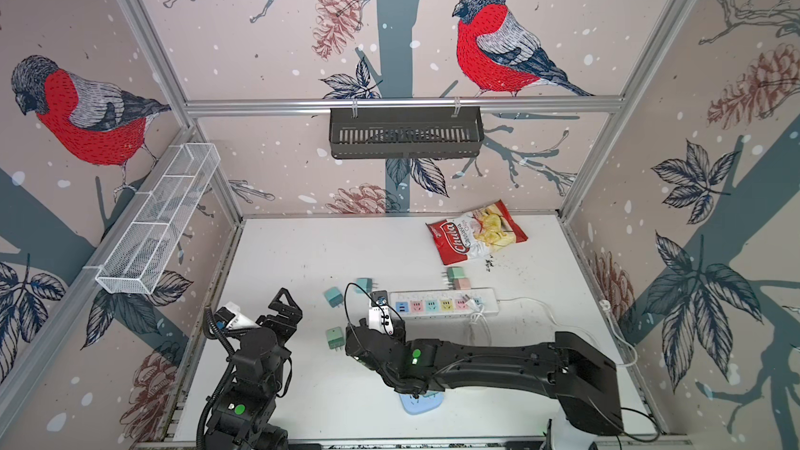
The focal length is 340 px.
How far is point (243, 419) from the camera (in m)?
0.54
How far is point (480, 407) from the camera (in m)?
0.83
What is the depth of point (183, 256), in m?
0.98
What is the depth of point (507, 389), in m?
0.49
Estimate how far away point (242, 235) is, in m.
1.20
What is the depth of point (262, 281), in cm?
106.5
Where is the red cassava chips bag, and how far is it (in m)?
(479, 232), 1.105 m
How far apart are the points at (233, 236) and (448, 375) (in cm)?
99.6
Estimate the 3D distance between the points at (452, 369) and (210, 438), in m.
0.38
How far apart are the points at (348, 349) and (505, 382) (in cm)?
26.3
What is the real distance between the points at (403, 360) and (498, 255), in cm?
63.1
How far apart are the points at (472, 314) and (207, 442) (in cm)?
67.2
